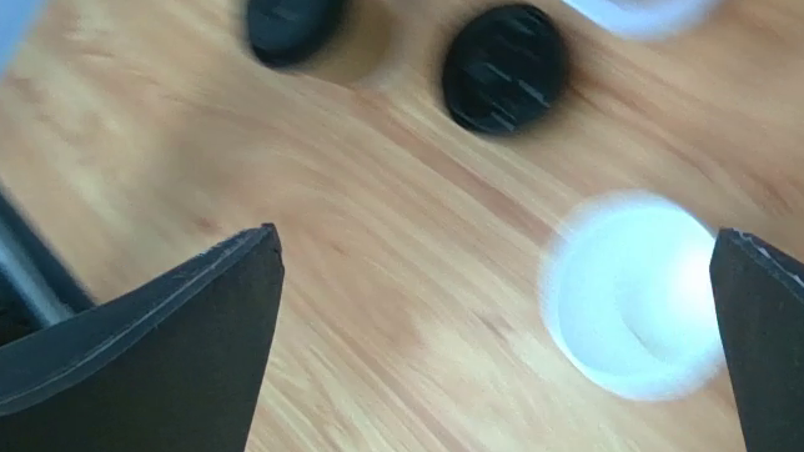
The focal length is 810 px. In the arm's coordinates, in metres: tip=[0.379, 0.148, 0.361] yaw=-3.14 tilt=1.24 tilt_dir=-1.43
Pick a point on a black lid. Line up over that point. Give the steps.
Black lid: pixel (503, 71)
Spot straight below the gripper: (742, 367)
Error right in the image ≈ -0.130 m
Error up in the image ≈ 0.191 m
Image right, in the arm's axes = (cos(yaw), sin(yaw)) = (cos(-3.14), sin(-3.14)) = (-1.000, -0.002)
Image up, in the arm's axes = (-sin(yaw), cos(yaw)) = (0.002, -1.000)
Move = error right × image right + error up × image up = -0.130 × (-1.000, -0.002) + 0.191 × (0.002, -1.000) = (0.130, -0.191) m
Target = tip + move = (0.379, 0.148) + (0.130, -0.191) = (0.509, -0.043) m
Distance to move = √(0.130² + (-0.191)²) = 0.231 m
Lined up already (within 0.02 m)? 0.231 ≥ 0.02, so no
